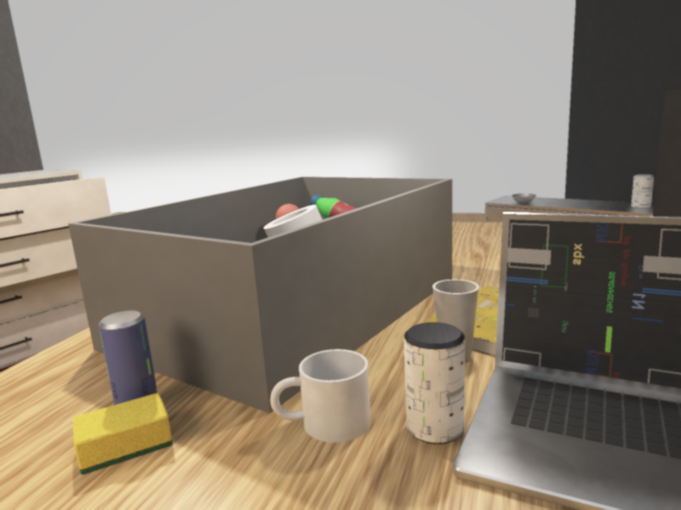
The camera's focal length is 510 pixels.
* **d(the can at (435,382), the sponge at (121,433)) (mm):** 348
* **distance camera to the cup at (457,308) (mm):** 711
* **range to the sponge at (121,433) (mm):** 561
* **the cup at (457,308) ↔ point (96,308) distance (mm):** 571
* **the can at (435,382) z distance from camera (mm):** 542
